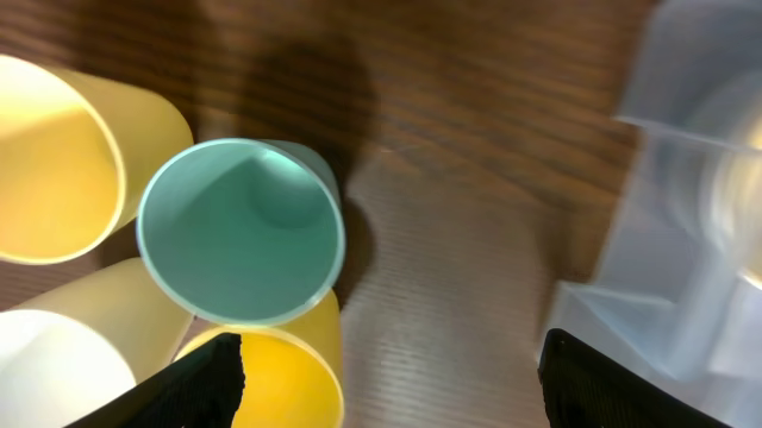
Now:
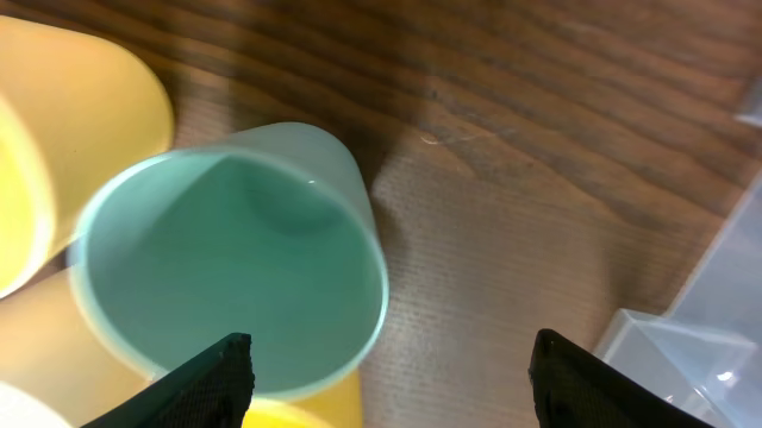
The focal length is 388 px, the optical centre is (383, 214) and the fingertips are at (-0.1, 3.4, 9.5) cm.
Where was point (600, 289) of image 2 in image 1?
[537, 264]
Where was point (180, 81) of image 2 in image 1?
[199, 119]
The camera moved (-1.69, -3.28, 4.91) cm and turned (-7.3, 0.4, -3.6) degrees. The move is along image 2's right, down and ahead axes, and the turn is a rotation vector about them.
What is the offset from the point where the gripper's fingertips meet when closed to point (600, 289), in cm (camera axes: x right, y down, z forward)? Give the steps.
In image 1: (537, 264)
Lens distortion: small
Without the rotation = (537, 264) rotated by (7.3, -0.4, 3.6) degrees = (531, 224)
Disparity in x = 531 - 600 = -69 px
Pixels from centre = 531 - 383 = 148 px
Depth = (focal length × move right - pixels from centre × move ahead) / disparity = (388 × (-1.69) - 148 × 4.91) / (-69) = (-655.72 - 726.68) / (-69) = -1382.4 / (-69) = 20.0 cm
Right of the camera = (x - centre x) × depth / focal length = (600 - 383) × 20.0 / 388 = 11.2 cm
Down from the camera = (y - centre y) × depth / focal length = (289 - 214) × 20.0 / 388 = 3.9 cm
Offset = (right, down, depth) - fingertips = (11.2, 3.9, 20.0) - (-0.1, 3.4, 9.5) = (11.3, 0.5, 10.5) cm
Between the fingers? no
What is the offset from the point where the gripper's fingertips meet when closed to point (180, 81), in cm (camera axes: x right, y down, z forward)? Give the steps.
In image 1: (199, 119)
Lens distortion: small
Without the rotation = (199, 119) rotated by (7.3, -0.4, 3.6) degrees = (196, 52)
Disparity in y = 52 - 81 = -29 px
Pixels from centre = 52 - 214 = -162 px
Depth = (focal length × move down - pixels from centre × move ahead) / disparity = (388 × (-3.28) - (-162) × 4.91) / (-29) = (-1272.64 - (-795.42)) / (-29) = -477.22 / (-29) = 16.5 cm
Right of the camera = (x - centre x) × depth / focal length = (180 - 383) × 16.5 / 388 = -8.6 cm
Down from the camera = (y - centre y) × depth / focal length = (81 - 214) × 16.5 / 388 = -5.7 cm
Offset = (right, down, depth) - fingertips = (-8.6, -5.7, 16.5) - (-0.1, 3.4, 9.5) = (-8.5, -9.1, 7.0) cm
Between the fingers? no
